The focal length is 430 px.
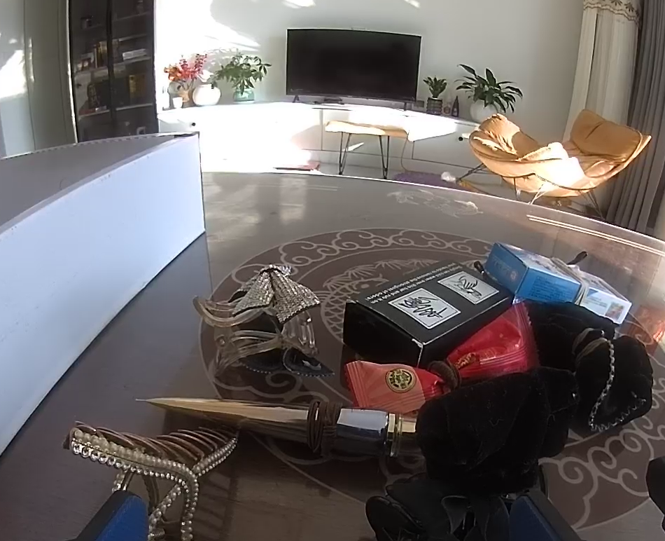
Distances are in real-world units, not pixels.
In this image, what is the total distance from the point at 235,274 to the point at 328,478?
0.640 ft

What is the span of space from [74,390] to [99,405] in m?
0.02

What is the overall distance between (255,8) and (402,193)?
2839 millimetres

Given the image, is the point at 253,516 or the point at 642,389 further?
the point at 642,389

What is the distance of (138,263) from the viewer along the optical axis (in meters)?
0.29

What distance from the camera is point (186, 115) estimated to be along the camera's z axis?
2.87 meters

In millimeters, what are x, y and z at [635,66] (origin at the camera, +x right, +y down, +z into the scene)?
(1864, -1438, 2017)

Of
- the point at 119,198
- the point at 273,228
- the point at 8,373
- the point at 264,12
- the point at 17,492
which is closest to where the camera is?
the point at 17,492

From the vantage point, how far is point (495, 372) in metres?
0.20

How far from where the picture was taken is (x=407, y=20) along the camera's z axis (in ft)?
8.42

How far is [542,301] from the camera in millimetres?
255

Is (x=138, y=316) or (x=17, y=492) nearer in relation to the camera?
(x=17, y=492)

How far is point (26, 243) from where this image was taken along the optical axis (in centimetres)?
18.1

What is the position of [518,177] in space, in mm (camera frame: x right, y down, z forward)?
(840, -462, 1830)

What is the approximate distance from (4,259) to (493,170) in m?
2.04

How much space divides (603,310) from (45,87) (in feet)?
14.62

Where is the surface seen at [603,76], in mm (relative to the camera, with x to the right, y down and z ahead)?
(1649, -1332, 2126)

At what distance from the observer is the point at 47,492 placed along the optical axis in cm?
14.3

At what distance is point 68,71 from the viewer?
278.9 centimetres

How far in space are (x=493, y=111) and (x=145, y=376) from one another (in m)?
2.91

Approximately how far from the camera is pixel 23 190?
16.20 inches

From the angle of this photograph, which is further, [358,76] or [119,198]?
[358,76]

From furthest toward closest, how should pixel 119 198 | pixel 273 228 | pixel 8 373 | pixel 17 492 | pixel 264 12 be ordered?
1. pixel 264 12
2. pixel 273 228
3. pixel 119 198
4. pixel 8 373
5. pixel 17 492
